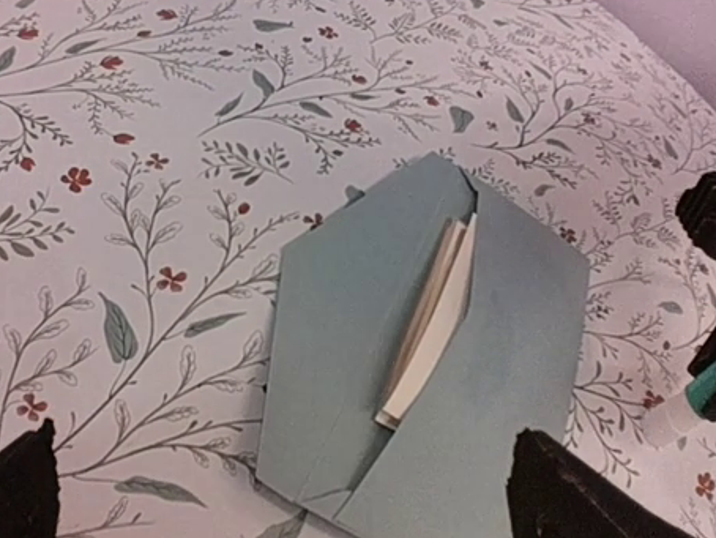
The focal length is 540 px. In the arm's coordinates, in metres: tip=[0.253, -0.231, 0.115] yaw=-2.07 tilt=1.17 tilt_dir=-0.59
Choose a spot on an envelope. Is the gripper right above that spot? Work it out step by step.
Envelope: at (335, 346)
Where the gripper would land: (222, 526)
Error right in the picture ≈ 0.046 m
Error up in the picture ≈ 0.081 m
Picture right, in the arm's axes = (cos(yaw), sin(yaw)) = (cos(-2.07), sin(-2.07)) = (-0.479, -0.878)
Picture up, in the arm's axes = (-sin(yaw), cos(yaw)) = (0.878, -0.479)
Move = error right × picture right + error up × picture up = 0.046 × (-0.479, -0.878) + 0.081 × (0.878, -0.479) = (0.049, -0.079) m
New position = tip + move = (0.253, -0.231) + (0.049, -0.079) = (0.302, -0.310) m
Distance to move = √(0.049² + (-0.079)²) = 0.093 m
Lined up (within 0.02 m)? 0.093 ≥ 0.02, so no
